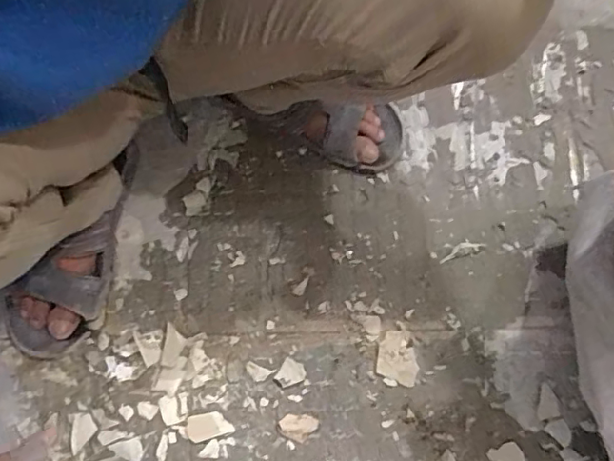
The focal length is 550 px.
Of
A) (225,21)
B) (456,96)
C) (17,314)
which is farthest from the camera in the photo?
(456,96)

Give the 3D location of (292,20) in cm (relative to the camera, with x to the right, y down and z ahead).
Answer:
(-0.9, -14.4, 38.3)

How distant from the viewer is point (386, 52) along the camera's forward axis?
35.7 cm

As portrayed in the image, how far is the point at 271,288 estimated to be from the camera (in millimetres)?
642

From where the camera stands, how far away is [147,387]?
0.61 m

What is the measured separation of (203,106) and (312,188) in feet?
0.59

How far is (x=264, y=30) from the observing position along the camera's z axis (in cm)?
39.8

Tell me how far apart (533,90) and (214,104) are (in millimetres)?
414

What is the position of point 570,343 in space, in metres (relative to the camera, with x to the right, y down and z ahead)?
(0.295, 0.126, 0.588)

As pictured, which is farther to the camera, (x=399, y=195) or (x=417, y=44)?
(x=399, y=195)

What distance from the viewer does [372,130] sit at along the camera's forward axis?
2.235 ft

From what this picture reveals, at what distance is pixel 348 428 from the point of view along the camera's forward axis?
586 mm

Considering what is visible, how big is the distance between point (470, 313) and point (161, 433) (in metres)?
0.37

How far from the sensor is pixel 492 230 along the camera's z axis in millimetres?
650

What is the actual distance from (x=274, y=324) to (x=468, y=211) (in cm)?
27.0

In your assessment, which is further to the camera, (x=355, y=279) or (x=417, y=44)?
(x=355, y=279)

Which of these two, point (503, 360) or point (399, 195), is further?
point (399, 195)

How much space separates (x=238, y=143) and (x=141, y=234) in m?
0.16

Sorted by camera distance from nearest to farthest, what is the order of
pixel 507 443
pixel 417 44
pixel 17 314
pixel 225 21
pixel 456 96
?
pixel 417 44 → pixel 225 21 → pixel 507 443 → pixel 17 314 → pixel 456 96

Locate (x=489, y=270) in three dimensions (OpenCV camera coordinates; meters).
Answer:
(0.217, 0.047, 0.633)

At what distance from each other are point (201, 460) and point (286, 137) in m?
0.39

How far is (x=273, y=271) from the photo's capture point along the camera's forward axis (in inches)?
25.48

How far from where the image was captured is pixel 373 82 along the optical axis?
0.39 meters
